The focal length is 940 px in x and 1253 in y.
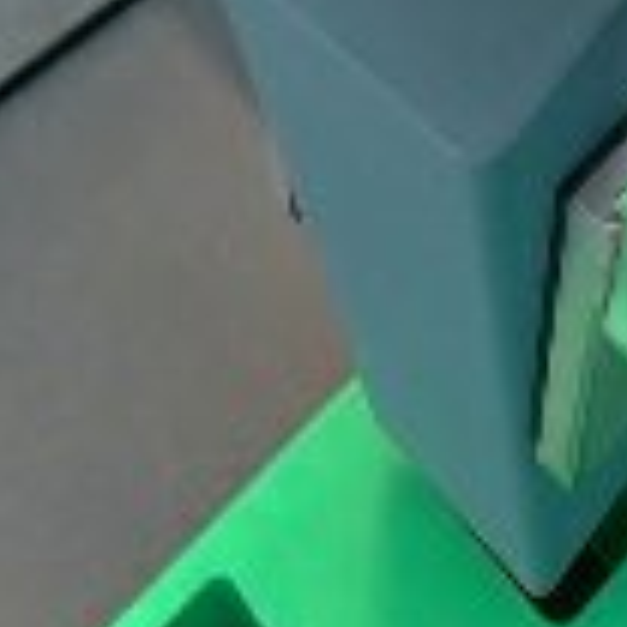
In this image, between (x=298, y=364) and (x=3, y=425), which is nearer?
(x=298, y=364)

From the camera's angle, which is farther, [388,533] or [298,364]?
[298,364]

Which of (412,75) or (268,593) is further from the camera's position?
(268,593)

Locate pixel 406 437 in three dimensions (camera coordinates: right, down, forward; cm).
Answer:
(1.8, 1.8, 18.1)

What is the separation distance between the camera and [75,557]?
11.00 inches

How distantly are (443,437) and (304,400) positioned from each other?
12.4 cm

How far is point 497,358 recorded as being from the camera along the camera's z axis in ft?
0.418

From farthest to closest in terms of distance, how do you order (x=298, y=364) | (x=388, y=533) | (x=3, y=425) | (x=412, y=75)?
(x=3, y=425) > (x=298, y=364) > (x=388, y=533) > (x=412, y=75)

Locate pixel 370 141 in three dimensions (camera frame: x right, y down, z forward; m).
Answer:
(0.007, -0.015, 0.117)

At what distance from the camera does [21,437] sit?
0.309 meters

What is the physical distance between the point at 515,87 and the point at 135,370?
0.224m

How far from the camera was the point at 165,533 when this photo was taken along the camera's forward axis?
275 millimetres

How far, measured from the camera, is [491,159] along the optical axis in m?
0.101

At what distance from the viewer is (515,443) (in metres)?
0.142

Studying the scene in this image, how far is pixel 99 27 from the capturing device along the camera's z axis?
1.353ft

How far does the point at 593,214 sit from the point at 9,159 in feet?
1.031

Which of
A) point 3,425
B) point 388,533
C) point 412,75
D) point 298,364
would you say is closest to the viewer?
point 412,75

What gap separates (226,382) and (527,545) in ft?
0.490

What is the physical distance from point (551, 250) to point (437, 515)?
8.7cm

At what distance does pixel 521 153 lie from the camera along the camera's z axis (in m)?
0.103

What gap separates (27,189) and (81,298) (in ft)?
0.180

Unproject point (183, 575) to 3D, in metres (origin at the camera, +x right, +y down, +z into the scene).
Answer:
(-0.028, 0.043, 0.206)

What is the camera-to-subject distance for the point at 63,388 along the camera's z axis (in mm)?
315
